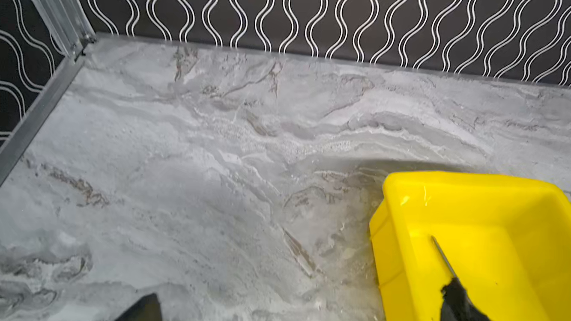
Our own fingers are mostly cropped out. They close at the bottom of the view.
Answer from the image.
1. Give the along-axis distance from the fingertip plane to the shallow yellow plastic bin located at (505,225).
It's 19.1 cm.
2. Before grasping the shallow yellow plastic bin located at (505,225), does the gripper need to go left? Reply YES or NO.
NO
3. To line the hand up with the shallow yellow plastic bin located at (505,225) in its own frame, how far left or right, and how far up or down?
Go 22.4 cm to the right and 12.4 cm down.
